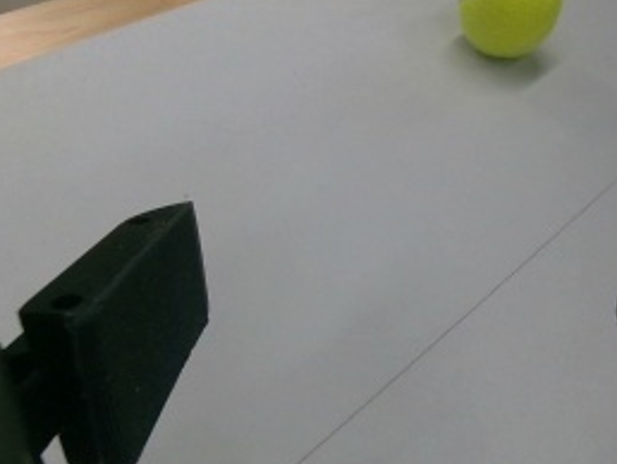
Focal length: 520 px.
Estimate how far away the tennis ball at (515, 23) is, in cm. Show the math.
Actual size ≈ 5.7 cm
Endpoints: (462, 23), (553, 23)
Size in pixels = 553 - 462 = 91 px
Distance from the camera = focal length × actual size / size in pixels = 520 × 5.7 / 91 = 32.6 cm
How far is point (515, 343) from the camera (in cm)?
23.0
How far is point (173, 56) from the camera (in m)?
0.33
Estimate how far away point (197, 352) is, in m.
0.21
